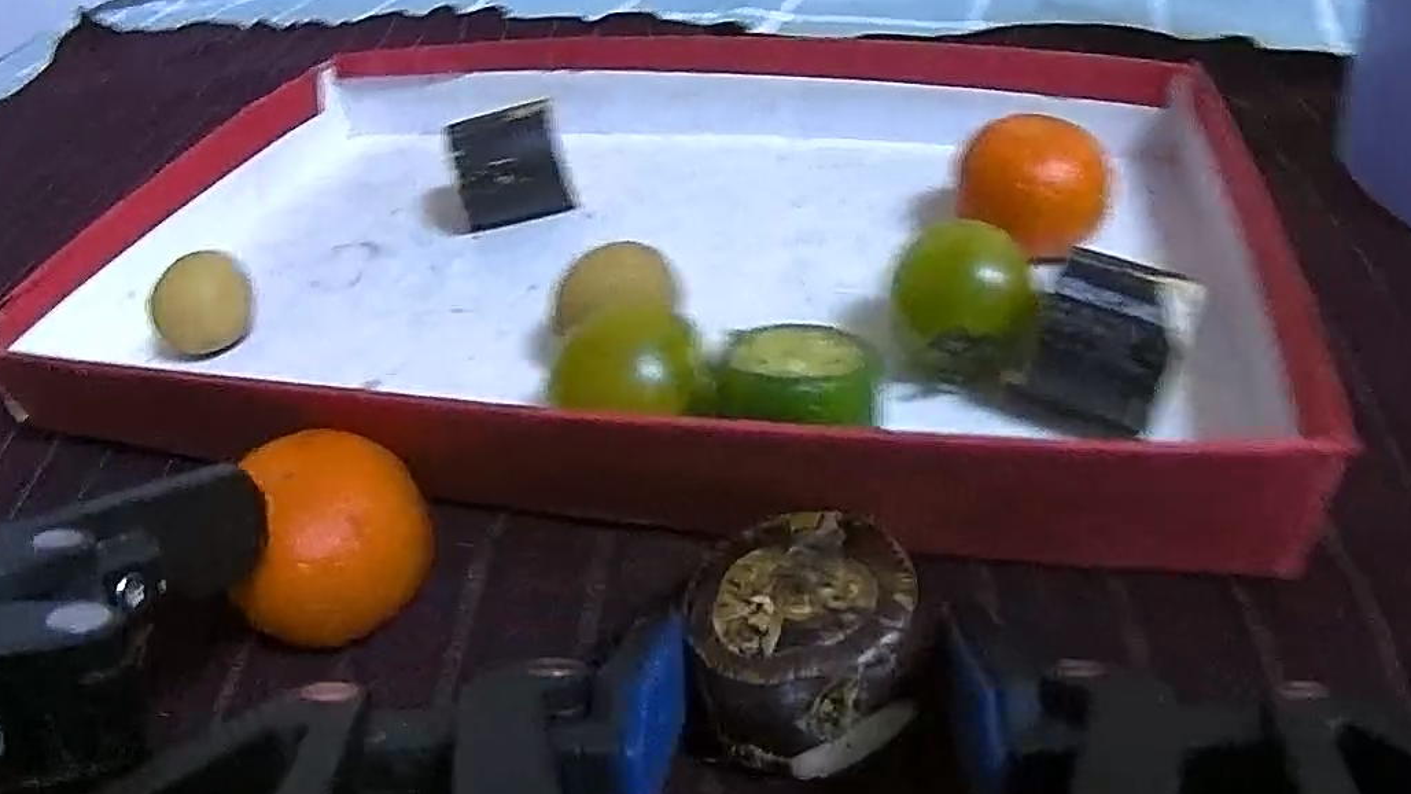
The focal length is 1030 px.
Q1. How do the red-rimmed tray and the green fruit seen at 965,300 compare, which is closer to the camera? Answer in JSON.
A1. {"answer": "green fruit"}

Q2. Grasp planning: width of the green fruit seen at 965,300? In cm, please. No need to be exact. Answer in JSON.
A2. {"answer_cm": 3}

Q3. What's the straight distance from the red-rimmed tray seen at 781,169 over to the green fruit seen at 965,300? In cm, please. No need to be exact. Answer in JSON.
A3. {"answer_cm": 12}

